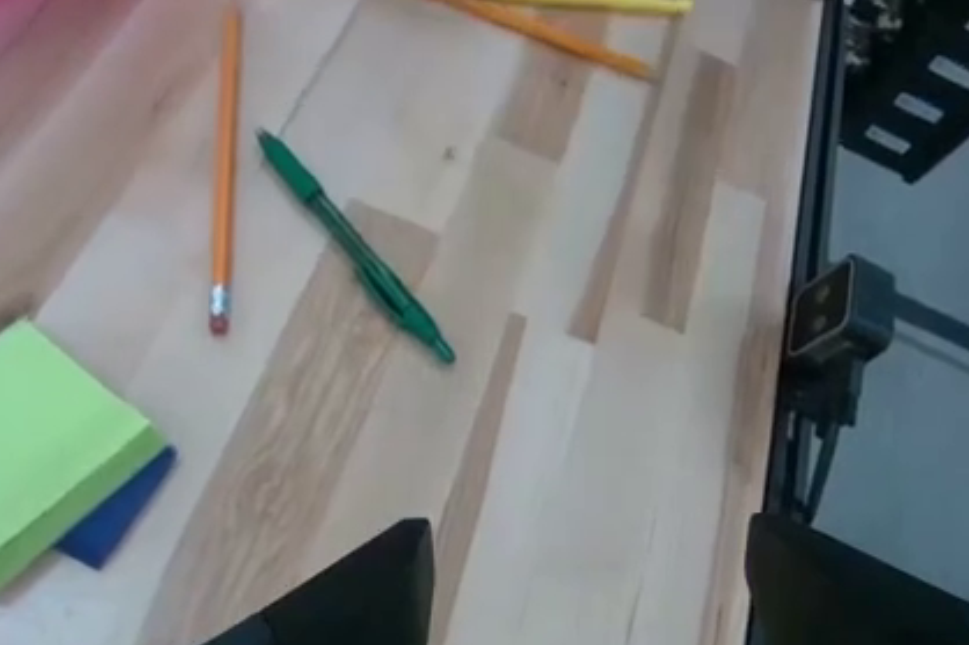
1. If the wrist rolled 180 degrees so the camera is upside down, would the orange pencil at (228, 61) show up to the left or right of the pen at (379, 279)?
Right
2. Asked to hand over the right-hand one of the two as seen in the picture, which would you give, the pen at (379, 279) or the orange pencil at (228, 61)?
The pen
